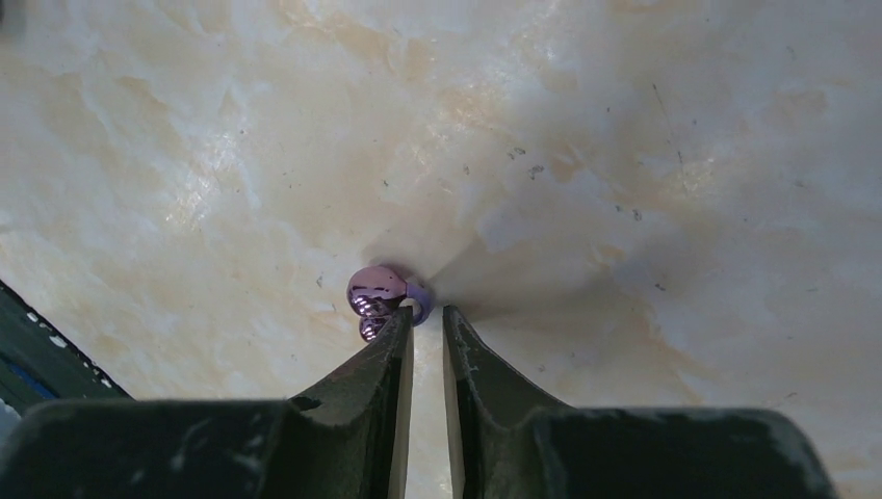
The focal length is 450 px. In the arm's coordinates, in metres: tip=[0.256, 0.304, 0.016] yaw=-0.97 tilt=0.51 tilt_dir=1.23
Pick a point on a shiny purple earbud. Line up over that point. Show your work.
Shiny purple earbud: pixel (378, 292)
Going straight down, the gripper lands at: (432, 308)
Offset right in the picture ~ -0.017 m
Offset up in the picture ~ 0.008 m
Picture right, in the arm's axes = (cos(yaw), sin(yaw)) = (cos(-0.97), sin(-0.97)) = (0.565, -0.825)
Picture up, in the arm's axes = (-sin(yaw), cos(yaw)) = (0.825, 0.565)
Move = offset right * picture right + offset up * picture up = -0.017 * (0.565, -0.825) + 0.008 * (0.825, 0.565) = (-0.003, 0.019) m
Target = tip + move = (0.256, 0.304) + (-0.003, 0.019) = (0.253, 0.323) m
Length of the move = sqrt((-0.003)**2 + 0.019**2) = 0.019 m
Lined up before moving (within 0.02 m)? 0.019 < 0.02, so yes
